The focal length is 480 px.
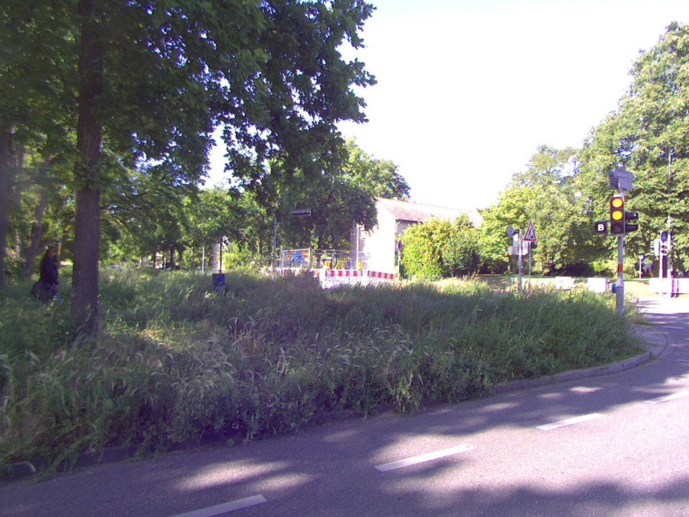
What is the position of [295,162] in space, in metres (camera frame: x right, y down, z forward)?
(-0.71, -1.33, 6.94)

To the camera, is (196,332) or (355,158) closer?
(196,332)

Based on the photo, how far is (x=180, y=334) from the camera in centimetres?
595

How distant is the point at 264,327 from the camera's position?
6510 mm

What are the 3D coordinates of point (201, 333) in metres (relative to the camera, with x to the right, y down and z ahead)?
(-1.70, 0.86, 5.73)

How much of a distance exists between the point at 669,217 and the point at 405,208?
114 ft

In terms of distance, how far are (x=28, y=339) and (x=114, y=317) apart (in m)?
1.64

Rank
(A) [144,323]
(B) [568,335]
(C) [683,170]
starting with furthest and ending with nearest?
(C) [683,170] → (B) [568,335] → (A) [144,323]

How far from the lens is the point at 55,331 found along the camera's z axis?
5331 millimetres

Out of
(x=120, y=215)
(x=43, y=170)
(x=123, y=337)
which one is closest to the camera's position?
(x=123, y=337)

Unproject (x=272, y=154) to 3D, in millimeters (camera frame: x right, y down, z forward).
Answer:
(-1123, -1552, 7483)

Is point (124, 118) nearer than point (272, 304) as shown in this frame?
Yes

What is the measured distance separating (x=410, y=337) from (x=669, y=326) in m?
9.68

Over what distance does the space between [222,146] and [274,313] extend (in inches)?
107

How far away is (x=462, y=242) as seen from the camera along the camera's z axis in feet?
151

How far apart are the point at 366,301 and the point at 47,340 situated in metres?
4.73

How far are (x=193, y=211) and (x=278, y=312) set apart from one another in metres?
48.2

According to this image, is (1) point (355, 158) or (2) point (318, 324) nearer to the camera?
(2) point (318, 324)

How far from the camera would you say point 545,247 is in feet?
114

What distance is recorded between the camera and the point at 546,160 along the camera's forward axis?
53.1 meters

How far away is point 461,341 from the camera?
21.4 feet

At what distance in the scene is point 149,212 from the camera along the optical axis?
3190 cm

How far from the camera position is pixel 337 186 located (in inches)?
1368
